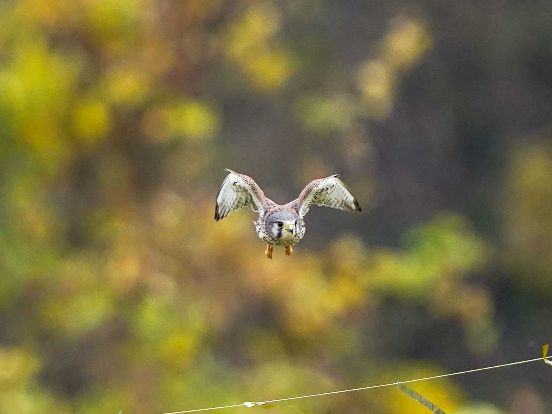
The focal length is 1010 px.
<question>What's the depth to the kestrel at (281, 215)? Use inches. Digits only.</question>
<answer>86.6</answer>
